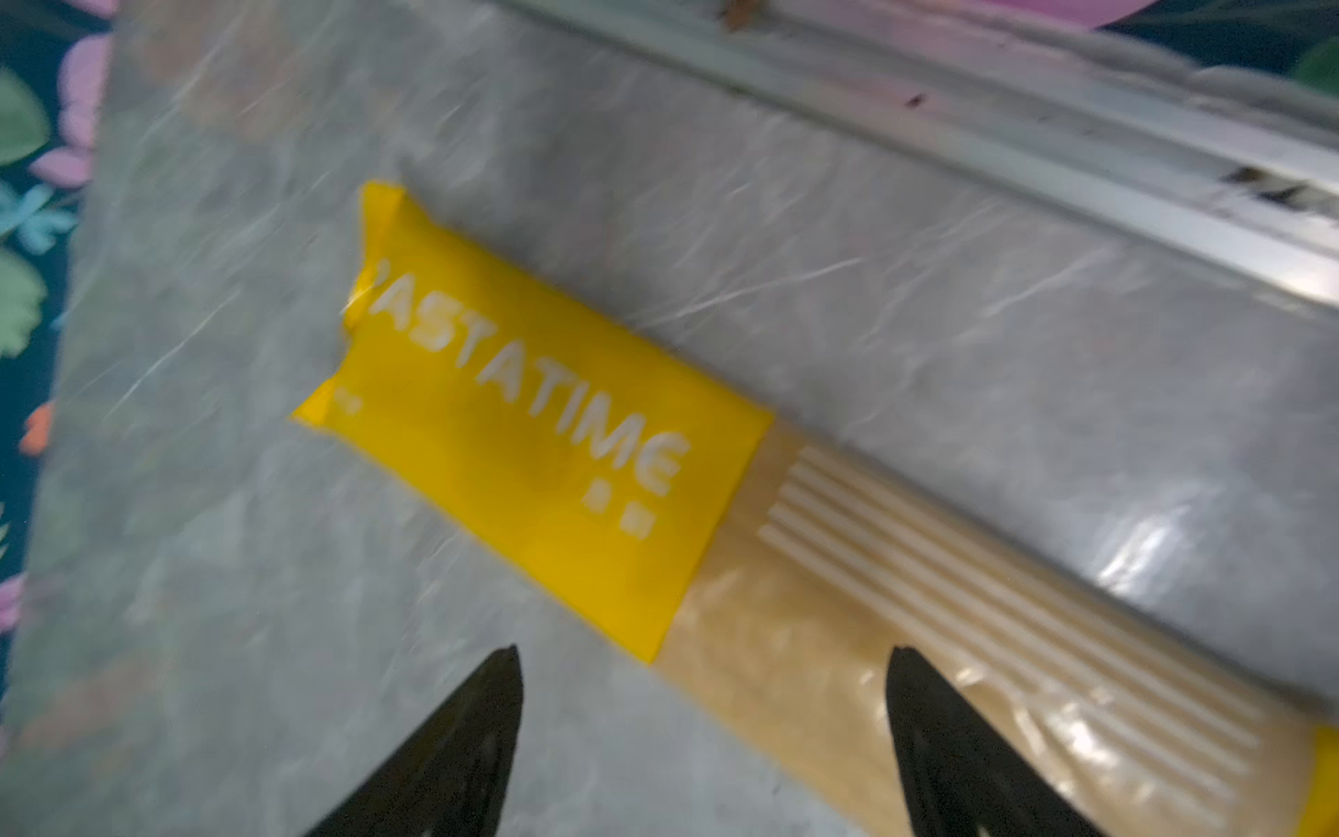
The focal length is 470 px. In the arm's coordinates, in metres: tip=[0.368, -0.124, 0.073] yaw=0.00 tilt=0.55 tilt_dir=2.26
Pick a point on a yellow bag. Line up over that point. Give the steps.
Yellow bag: at (746, 556)
Going straight down, the gripper lands at: (741, 598)
Offset right in the image ≈ 0.001 m
Offset up in the image ≈ 0.011 m
Image right, in the arm's axes = (cos(yaw), sin(yaw)) = (cos(0.00), sin(0.00)) = (1.000, 0.000)
Image up, in the arm's axes = (-sin(yaw), cos(yaw)) = (0.000, 1.000)
Move = offset right × image right + offset up × image up = 0.001 × (1.000, 0.000) + 0.011 × (0.000, 1.000) = (0.001, 0.011) m
Goal = tip + move = (0.368, -0.124) + (0.001, 0.011) = (0.369, -0.113) m
Length of the move = √(0.001² + 0.011²) = 0.011 m
Lined up to begin with (within 0.02 m)? 0.011 < 0.02, so yes
